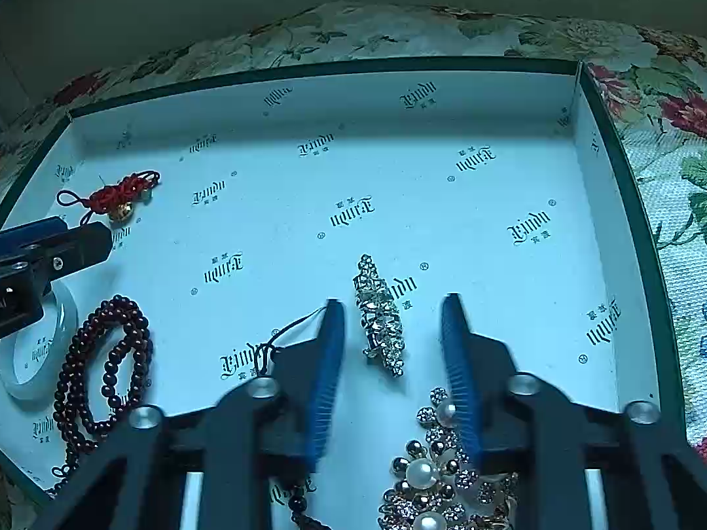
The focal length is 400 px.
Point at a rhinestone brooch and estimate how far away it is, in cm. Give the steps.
Pixel: (381, 323)
Edges: (360, 319), (399, 312)
Span in the image = sqrt((399 - 360)^2 + (319 - 312)^2) = 40 px
Real span: about 1.3 cm
Distance = focal length * real span / span in the image = 400 * 1.3 / 40 = 13.0 cm
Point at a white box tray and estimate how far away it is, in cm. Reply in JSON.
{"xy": [455, 114], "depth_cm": 18.8}
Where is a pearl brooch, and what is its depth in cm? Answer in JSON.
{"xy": [435, 493], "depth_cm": 9.0}
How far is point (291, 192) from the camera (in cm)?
17.8
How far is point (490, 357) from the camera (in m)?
0.089
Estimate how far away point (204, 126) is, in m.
0.212
